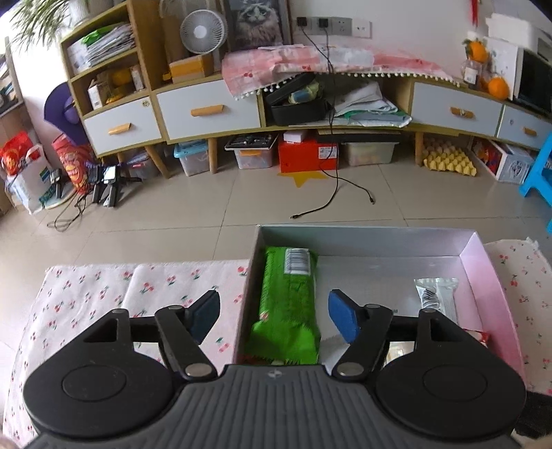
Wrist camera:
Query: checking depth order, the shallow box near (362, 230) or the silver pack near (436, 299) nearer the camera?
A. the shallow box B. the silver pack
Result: B.
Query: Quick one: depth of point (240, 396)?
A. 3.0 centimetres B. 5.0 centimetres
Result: B.
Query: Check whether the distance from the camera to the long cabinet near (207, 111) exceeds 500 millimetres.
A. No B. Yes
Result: B.
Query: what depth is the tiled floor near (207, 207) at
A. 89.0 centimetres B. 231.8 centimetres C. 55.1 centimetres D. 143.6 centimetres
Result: A.
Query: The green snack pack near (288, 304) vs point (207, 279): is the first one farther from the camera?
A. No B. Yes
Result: A.
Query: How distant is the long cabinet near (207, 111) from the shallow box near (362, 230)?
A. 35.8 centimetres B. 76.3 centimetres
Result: B.
